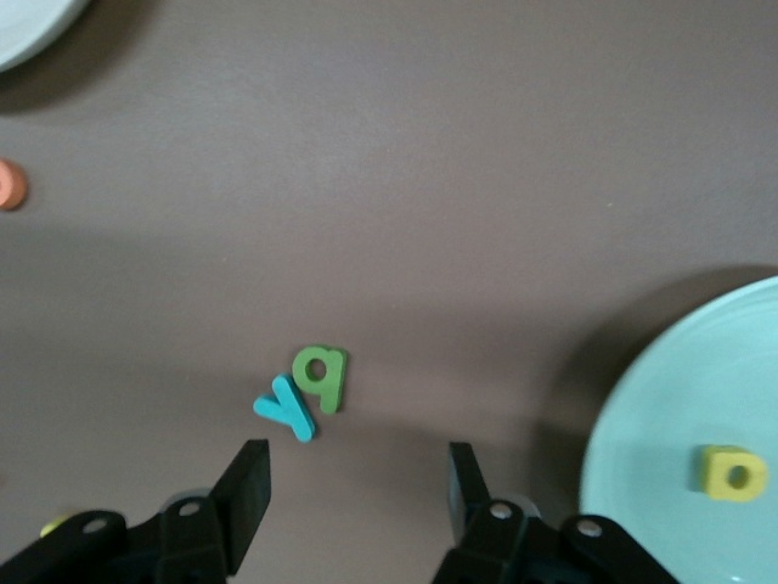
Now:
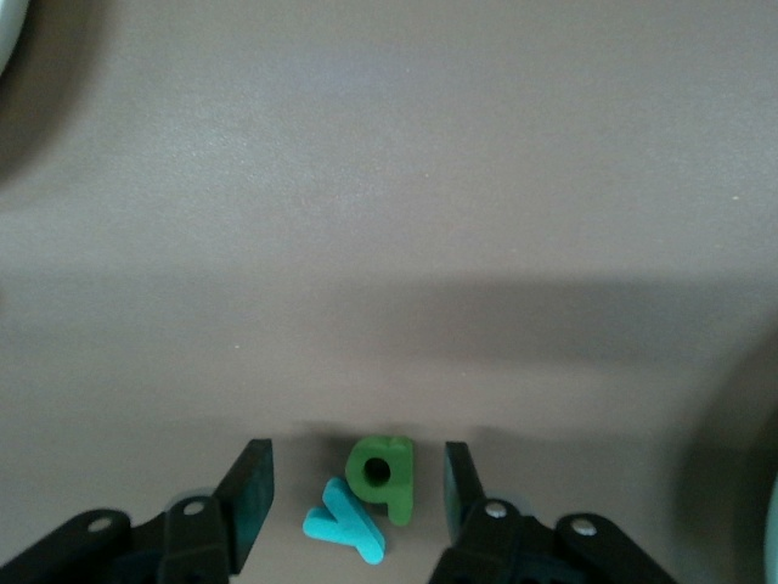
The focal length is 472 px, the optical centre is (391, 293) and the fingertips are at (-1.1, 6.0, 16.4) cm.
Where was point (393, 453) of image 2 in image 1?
[331, 357]
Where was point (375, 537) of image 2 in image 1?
[307, 421]
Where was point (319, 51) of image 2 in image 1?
[322, 42]
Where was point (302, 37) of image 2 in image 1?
[311, 28]
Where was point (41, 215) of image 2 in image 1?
[86, 133]
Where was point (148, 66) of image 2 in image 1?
[190, 30]
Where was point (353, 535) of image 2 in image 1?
[290, 417]
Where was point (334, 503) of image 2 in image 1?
[280, 390]
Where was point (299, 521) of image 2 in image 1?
[251, 401]
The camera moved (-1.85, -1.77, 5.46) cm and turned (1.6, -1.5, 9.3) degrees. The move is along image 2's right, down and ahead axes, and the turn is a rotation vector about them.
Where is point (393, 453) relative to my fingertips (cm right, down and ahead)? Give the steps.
Same point in image 1: (331, 357)
Lens distortion: small
With the camera's turn undone = (331, 357) rotated by (-1.6, 1.5, -9.3) degrees = (355, 378)
Disparity in y = 378 - 453 = -75 px
Pixels from centre = 378 - 293 = 85 px
Depth = (focal length * move down - pixels from centre * move ahead) / disparity = (472 * (-1.77) - 85 * 5.46) / (-75) = (-835.44 - 464.1) / (-75) = -1299.54 / (-75) = 17.3 cm
Right of the camera = (x - centre x) * depth / focal length = (393 - 391) * 17.3 / 472 = 0.1 cm
Down from the camera = (y - centre y) * depth / focal length = (453 - 293) * 17.3 / 472 = 5.9 cm
Offset = (right, down, depth) - fingertips = (0.1, 5.9, 17.3) - (-1.1, 6.0, 16.4) = (1.2, -0.1, 0.9) cm
Between the fingers? maybe
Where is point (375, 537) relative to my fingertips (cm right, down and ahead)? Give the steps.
Same point in image 1: (307, 421)
Lens distortion: small
With the camera's turn undone = (307, 421) rotated by (-1.6, 1.5, -9.3) degrees = (342, 446)
Disparity in y = 446 - 537 = -91 px
Pixels from centre = 446 - 293 = 153 px
Depth = (focal length * move down - pixels from centre * move ahead) / disparity = (472 * (-1.77) - 153 * 5.46) / (-91) = (-835.44 - 835.38) / (-91) = -1670.82 / (-91) = 18.4 cm
Right of the camera = (x - centre x) * depth / focal length = (375 - 391) * 18.4 / 472 = -0.6 cm
Down from the camera = (y - centre y) * depth / focal length = (537 - 293) * 18.4 / 472 = 9.5 cm
Offset = (right, down, depth) - fingertips = (-0.6, 9.5, 18.4) - (-1.1, 6.0, 16.4) = (0.5, 3.5, 2.0) cm
Between the fingers? no
